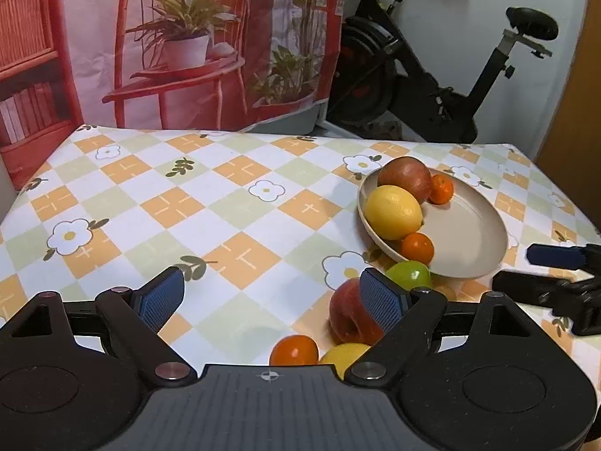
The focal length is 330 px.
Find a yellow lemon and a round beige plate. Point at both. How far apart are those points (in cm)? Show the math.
Yellow lemon: at (392, 211), depth ≈ 31.4 cm
Round beige plate: at (466, 231), depth ≈ 35.8 cm
Offset across the image ≈ 12.5 cm
Depth offset = 35.8 − 31.4 = 4.4 cm
Distance = √(offset across the image² + depth offset²) = √(12.5² + 4.4²) = 13.3 cm
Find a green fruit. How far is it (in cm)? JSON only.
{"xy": [409, 273], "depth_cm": 25.9}
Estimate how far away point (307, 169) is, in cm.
44.9
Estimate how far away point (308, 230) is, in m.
0.356
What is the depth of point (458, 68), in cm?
125.0
